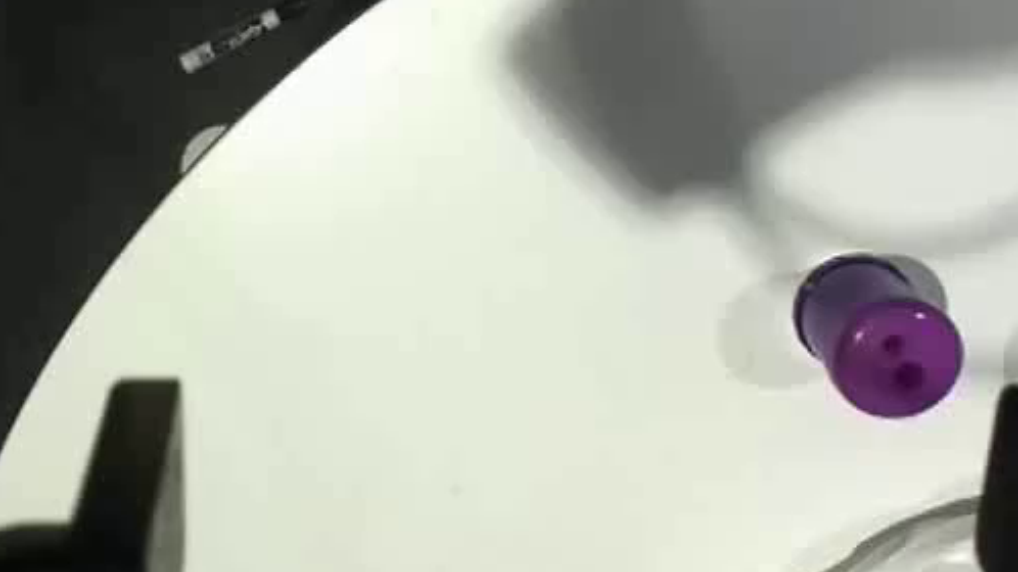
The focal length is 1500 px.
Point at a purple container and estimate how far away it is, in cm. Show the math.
Location: (886, 340)
Edge pixels: (831, 381), (918, 294)
Apparent size = sqrt((918 - 831)**2 + (381 - 294)**2) = 123 px
Actual size ~ 4.1 cm
Distance = focal length * actual size / apparent size = 1500 * 4.1 / 123 = 50.0 cm
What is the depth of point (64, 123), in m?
1.480
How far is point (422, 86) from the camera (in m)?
0.570
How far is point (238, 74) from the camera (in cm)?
144.9
